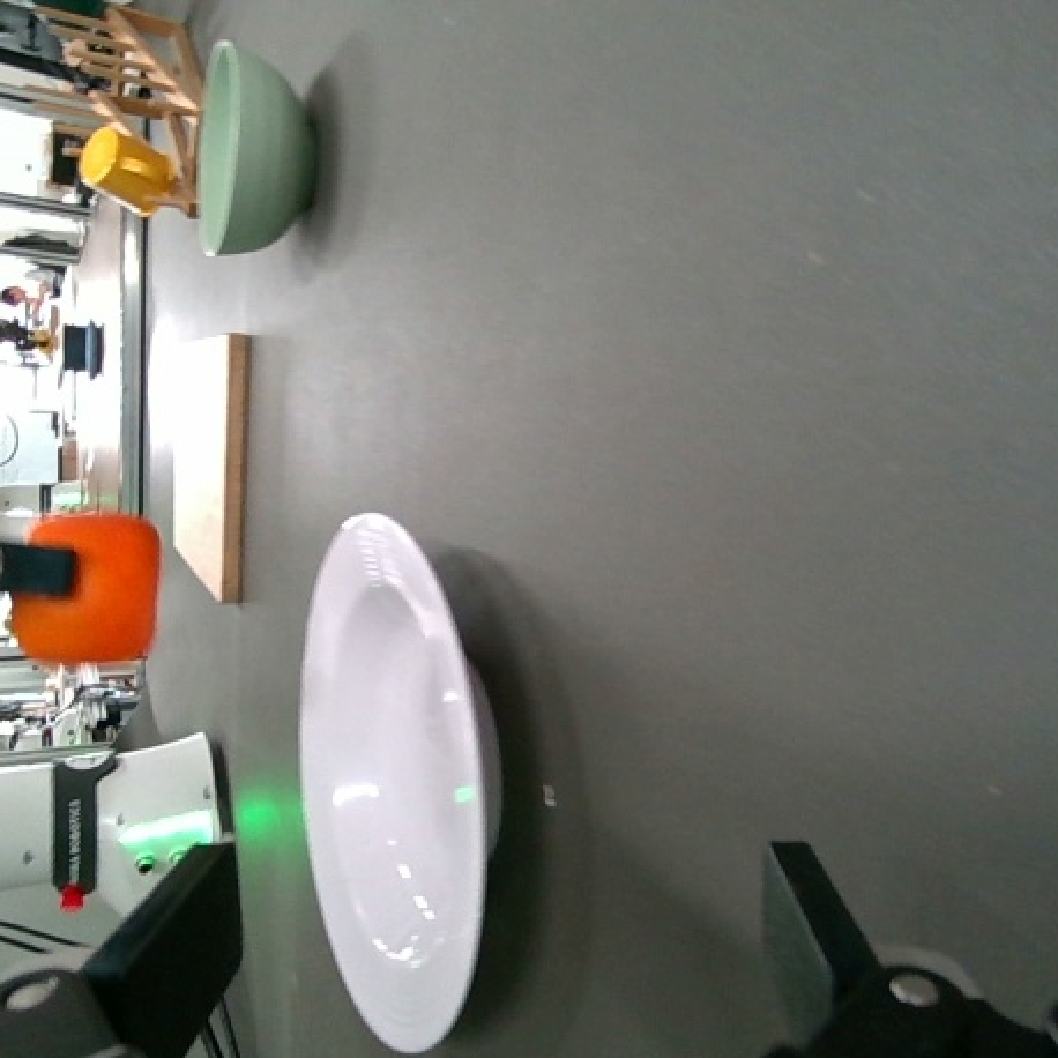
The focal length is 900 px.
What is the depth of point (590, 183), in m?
0.29
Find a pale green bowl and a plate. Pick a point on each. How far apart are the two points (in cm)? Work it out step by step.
Pale green bowl: pixel (255, 144), depth ≈ 54.2 cm
Plate: pixel (400, 763), depth ≈ 41.0 cm
Gap in the image plane ≈ 36.4 cm
Depth gap = 54.2 − 41.0 = 13.2 cm
Total distance = √(gap in the image plane² + depth gap²) = √(36.4² + 13.2²) = 38.7 cm
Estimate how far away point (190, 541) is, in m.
0.94
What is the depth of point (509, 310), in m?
0.34
